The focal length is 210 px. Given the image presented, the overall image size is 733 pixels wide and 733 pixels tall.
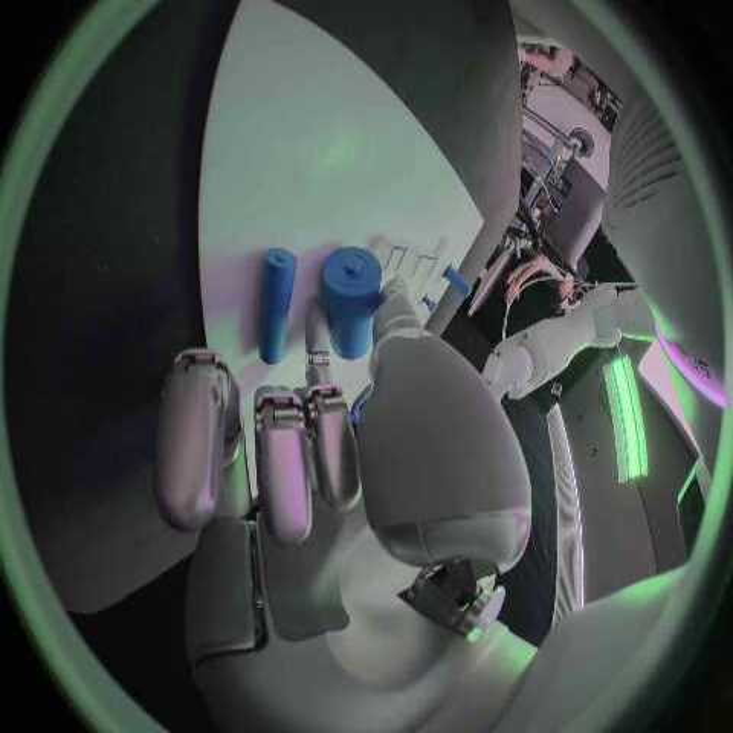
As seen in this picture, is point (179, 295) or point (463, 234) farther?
point (463, 234)

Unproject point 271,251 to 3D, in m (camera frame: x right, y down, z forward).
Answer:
(-0.038, -0.039, 0.077)

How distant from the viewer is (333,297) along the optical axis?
4.36 inches

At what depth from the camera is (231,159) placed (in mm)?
47

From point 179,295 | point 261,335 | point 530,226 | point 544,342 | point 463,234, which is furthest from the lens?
point 530,226

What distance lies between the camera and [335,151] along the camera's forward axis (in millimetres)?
72

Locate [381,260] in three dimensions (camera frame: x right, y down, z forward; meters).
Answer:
(0.015, -0.064, 0.149)

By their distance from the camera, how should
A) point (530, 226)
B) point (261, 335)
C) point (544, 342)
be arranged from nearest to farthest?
point (261, 335) → point (544, 342) → point (530, 226)

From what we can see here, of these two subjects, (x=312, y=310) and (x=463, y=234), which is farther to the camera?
(x=463, y=234)

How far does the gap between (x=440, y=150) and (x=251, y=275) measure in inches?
5.80

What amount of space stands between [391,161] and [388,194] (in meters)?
0.018

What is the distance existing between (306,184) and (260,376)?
0.096 m

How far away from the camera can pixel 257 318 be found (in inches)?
3.89

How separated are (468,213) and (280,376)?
0.265m

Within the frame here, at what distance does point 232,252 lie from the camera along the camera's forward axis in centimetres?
6.9

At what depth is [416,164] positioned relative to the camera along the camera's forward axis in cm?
10.8

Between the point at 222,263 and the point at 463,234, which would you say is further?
the point at 463,234

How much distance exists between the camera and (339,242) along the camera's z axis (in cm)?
10.9

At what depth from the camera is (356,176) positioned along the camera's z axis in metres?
0.088

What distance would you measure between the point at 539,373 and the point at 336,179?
483 millimetres

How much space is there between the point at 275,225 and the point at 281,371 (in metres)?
0.087

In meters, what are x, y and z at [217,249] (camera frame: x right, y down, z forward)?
(-0.055, -0.036, 0.063)

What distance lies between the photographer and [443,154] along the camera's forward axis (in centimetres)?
11.9
